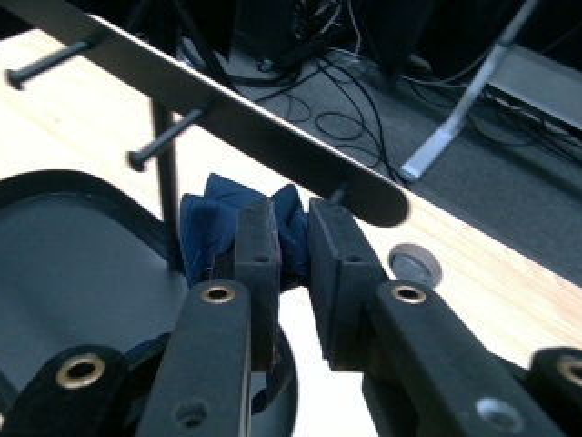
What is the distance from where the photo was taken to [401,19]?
4.714 ft

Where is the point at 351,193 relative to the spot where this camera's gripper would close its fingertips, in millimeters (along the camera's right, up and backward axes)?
(24, 16, -40)

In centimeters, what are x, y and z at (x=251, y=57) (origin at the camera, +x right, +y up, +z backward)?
(-16.6, 67.5, -164.6)

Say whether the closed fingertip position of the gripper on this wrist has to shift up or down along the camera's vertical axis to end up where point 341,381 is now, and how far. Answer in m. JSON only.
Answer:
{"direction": "down", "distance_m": 0.110}

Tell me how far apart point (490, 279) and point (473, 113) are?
1.60m

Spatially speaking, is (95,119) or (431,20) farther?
(431,20)

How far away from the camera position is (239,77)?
1581mm

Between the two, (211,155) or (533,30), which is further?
(533,30)

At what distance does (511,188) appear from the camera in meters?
1.50

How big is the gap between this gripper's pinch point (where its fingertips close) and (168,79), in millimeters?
98

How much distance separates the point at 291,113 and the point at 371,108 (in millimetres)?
351

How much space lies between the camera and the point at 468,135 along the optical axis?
65.29 inches

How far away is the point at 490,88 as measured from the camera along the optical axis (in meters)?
1.81

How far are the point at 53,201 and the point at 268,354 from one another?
0.32m

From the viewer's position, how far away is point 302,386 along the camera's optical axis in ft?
0.91

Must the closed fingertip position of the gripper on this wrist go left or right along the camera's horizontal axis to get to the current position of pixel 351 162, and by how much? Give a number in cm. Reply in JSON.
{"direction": "right", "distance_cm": 2.3}

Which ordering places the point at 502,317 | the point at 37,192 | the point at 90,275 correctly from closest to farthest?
the point at 90,275 → the point at 37,192 → the point at 502,317

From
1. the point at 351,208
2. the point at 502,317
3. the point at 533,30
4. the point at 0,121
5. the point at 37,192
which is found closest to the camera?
the point at 351,208

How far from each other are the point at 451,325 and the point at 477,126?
6.082 ft

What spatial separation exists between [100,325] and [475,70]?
1.81 m

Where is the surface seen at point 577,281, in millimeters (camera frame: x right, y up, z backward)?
(877, -193, -1287)

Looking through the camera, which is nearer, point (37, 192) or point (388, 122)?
point (37, 192)

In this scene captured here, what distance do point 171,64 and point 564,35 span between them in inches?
69.50

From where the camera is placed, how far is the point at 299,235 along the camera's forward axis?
11.2 centimetres

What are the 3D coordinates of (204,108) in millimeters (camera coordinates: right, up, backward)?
(-36, 45, -160)

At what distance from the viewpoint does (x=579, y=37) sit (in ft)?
4.95

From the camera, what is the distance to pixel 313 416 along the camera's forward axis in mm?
268
